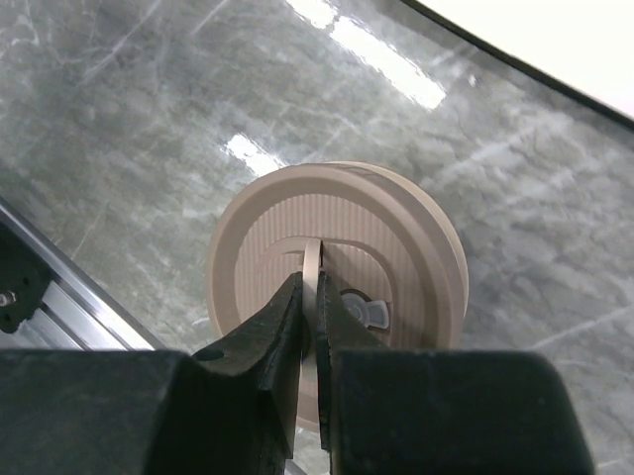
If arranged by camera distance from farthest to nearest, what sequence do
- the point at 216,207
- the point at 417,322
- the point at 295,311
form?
the point at 216,207 → the point at 417,322 → the point at 295,311

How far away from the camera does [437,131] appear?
20.5 centimetres

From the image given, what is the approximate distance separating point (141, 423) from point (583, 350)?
0.768 ft

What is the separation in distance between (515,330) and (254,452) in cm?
18.8

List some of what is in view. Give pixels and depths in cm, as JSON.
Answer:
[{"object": "thin upright handle", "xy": [314, 259], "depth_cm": 15.4}, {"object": "ribbed brown lid", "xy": [396, 238], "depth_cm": 15.6}]

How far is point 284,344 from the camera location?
3.35 inches

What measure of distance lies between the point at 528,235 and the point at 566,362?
72 mm

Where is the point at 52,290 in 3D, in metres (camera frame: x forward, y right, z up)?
(0.297, -0.210, -0.042)

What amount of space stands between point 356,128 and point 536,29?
94mm

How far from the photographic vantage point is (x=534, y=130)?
192 mm

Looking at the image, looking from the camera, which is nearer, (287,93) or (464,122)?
(464,122)

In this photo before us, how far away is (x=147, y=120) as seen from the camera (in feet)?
0.824

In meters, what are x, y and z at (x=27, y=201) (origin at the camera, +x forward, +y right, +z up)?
(0.291, -0.224, 0.026)

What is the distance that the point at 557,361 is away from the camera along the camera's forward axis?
0.207 m

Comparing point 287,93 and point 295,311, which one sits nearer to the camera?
point 295,311

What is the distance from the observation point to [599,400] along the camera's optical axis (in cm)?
20.5

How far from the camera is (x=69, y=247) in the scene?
11.30 inches

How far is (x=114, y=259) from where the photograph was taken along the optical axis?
277mm
